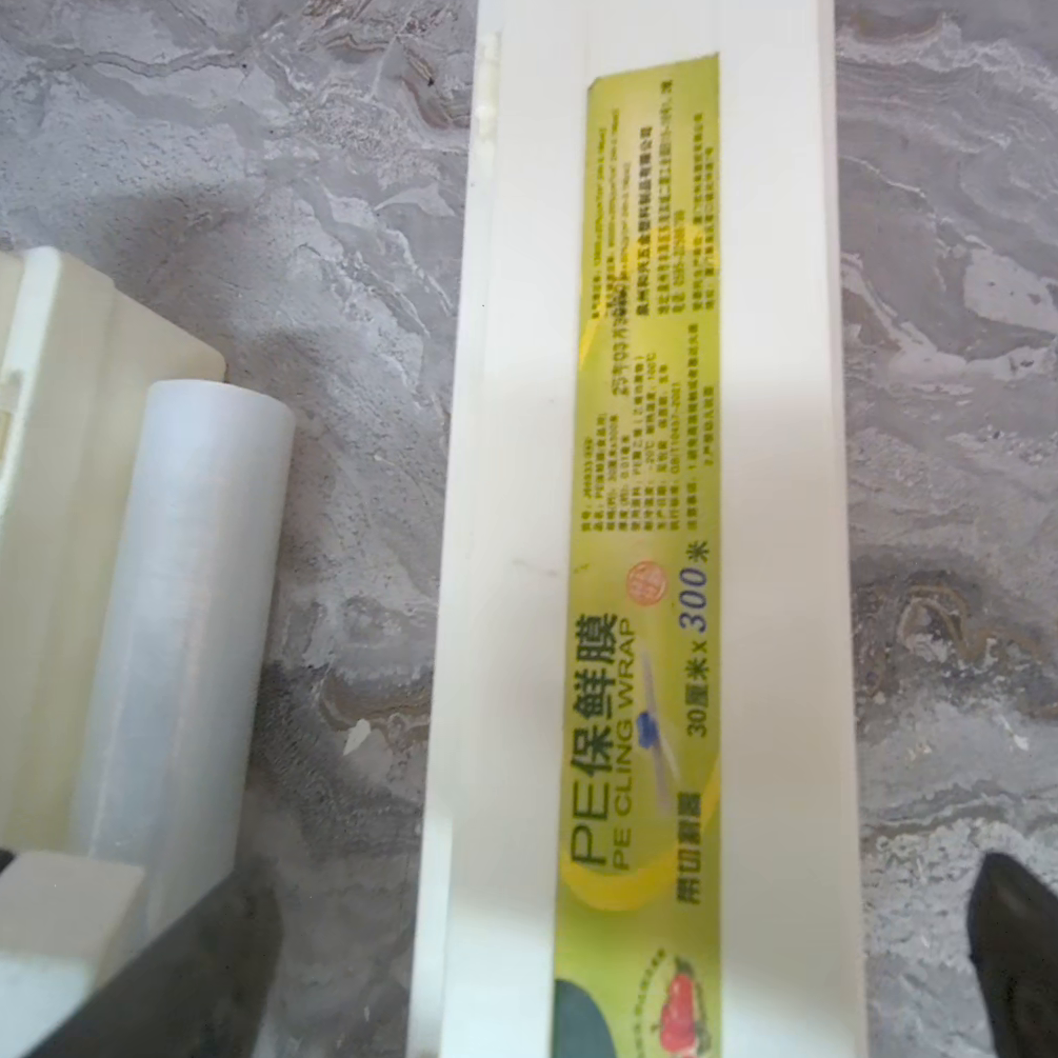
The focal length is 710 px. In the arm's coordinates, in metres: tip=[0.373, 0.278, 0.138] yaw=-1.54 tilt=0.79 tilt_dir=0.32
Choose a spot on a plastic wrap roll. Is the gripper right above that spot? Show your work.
Plastic wrap roll: pixel (198, 552)
Going straight down, the gripper lands at: (691, 853)
Offset right in the image: about -0.174 m
Offset up in the image: about 0.070 m
Image right, in the arm's axes = (cos(yaw), sin(yaw)) = (cos(-1.54), sin(-1.54)) = (0.031, -1.000)
Image up, in the arm's axes = (-sin(yaw), cos(yaw)) = (1.000, 0.031)
Move = offset right * image right + offset up * image up = -0.174 * (0.031, -1.000) + 0.070 * (1.000, 0.031) = (0.065, 0.176) m
New position = tip + move = (0.373, 0.278) + (0.065, 0.176) = (0.438, 0.454) m
Length of the move = sqrt(0.065^2 + 0.176^2) = 0.188 m
Lined up (within 0.02 m)? 0.188 >= 0.02, so no
